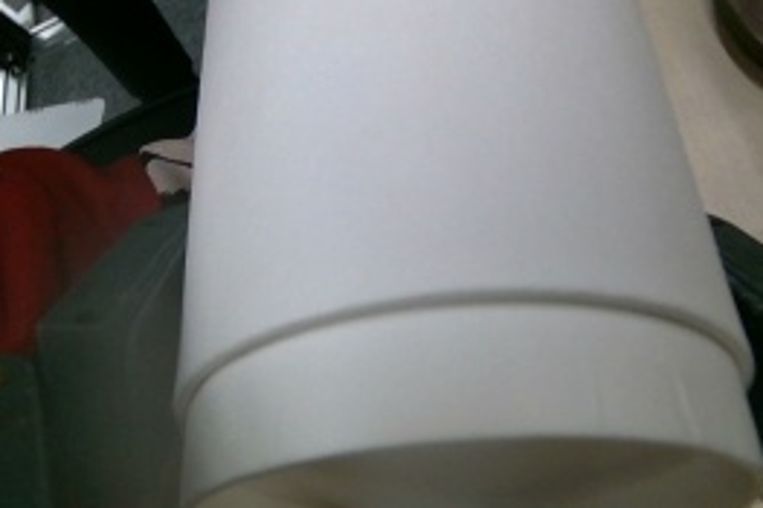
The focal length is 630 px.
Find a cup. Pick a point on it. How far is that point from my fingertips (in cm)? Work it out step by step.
Where the fingertips would meet: at (420, 239), depth ≈ 11.2 cm
Cup: at (439, 146), depth ≈ 5.8 cm
Forward = object depth - fingertip depth = 5.8 - 11.2 = -5.4 cm
Right of the fingertips ≈ -0.2 cm
Down from the fingertips ≈ -1.2 cm
Total distance = √(forward² + right² + down²) = √((-5.4)² + (-0.2)² + (-1.2)²) = 5.5 cm
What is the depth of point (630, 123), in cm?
6.5
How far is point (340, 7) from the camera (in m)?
0.069
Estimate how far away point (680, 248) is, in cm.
6.1
